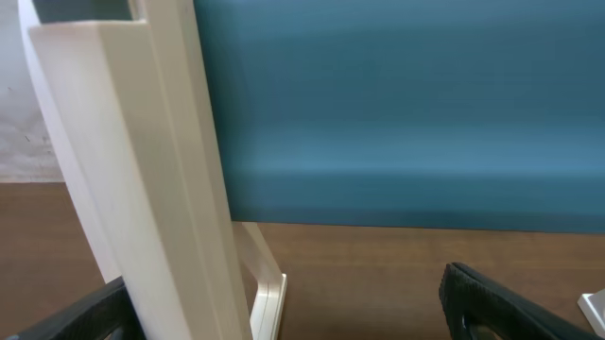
### Would someone who claims the blue cloth located at <408, 110> lies left of the image centre be mistaken?
Options: yes | no
yes

### Someone sees this photo directly on a screen. Which half, right or left, should they look at to find the part of the blue cloth located at <408, 110>?
Options: right | left
right

